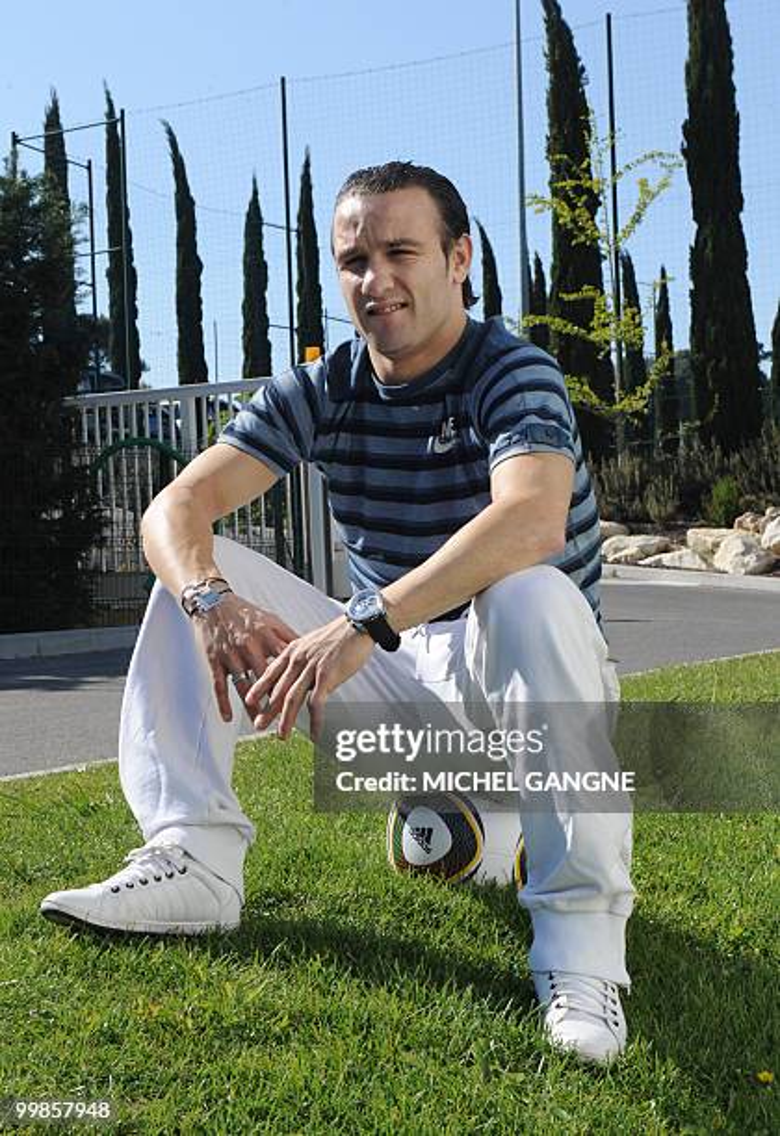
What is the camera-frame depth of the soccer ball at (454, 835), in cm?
333.8
